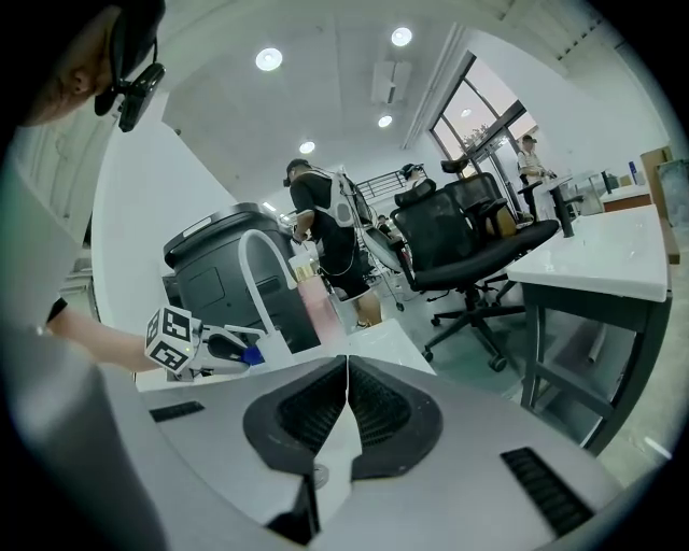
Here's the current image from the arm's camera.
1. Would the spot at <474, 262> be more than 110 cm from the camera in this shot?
No
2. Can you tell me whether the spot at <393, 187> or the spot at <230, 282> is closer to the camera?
spot at <230, 282>
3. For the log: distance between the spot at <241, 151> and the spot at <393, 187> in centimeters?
557.9
